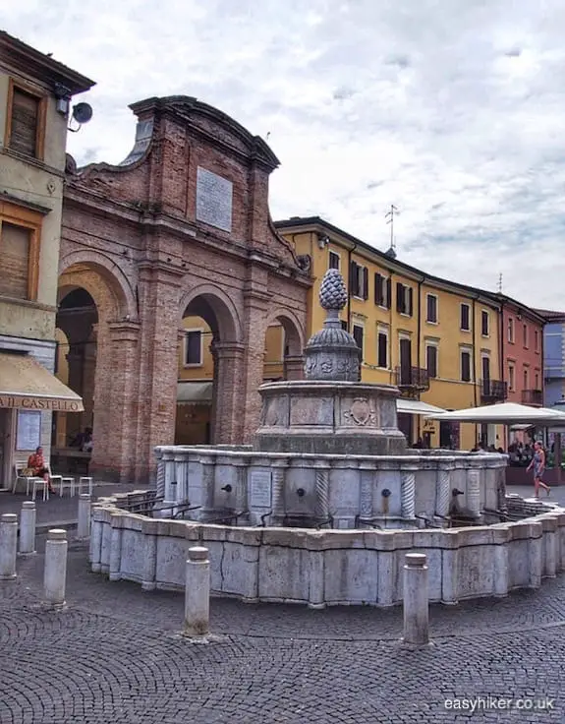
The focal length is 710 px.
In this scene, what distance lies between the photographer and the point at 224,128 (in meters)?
25.5

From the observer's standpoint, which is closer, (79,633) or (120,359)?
(79,633)

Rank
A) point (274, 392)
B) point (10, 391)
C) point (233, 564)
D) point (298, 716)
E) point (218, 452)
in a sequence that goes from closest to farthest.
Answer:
point (298, 716)
point (233, 564)
point (218, 452)
point (274, 392)
point (10, 391)

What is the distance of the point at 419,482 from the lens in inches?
363

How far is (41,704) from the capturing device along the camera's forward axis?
4793 mm

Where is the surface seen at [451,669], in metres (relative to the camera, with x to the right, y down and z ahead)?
(1.32, 2.39, 5.50)

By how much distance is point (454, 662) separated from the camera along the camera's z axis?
566 centimetres

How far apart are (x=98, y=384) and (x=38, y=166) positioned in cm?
700

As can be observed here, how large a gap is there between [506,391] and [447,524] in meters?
36.4

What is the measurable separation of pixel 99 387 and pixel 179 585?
15.1 metres

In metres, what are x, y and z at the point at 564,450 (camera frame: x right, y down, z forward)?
(16.87, 5.26, 42.28)

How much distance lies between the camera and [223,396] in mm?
25859

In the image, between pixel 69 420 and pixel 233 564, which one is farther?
pixel 69 420

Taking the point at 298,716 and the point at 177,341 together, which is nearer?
the point at 298,716

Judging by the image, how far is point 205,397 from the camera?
30.7 m

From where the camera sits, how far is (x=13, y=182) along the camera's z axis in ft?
57.5

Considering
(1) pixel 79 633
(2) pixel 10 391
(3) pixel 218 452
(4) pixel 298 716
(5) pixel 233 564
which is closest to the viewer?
(4) pixel 298 716

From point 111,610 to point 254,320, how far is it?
19.8 meters

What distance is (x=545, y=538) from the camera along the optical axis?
8945 millimetres

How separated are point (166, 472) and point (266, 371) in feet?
71.3

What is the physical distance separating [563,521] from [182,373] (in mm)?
26319

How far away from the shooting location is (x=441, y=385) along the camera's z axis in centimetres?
3984

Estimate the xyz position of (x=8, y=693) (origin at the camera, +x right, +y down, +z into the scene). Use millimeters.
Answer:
(-1937, 2336, 4992)
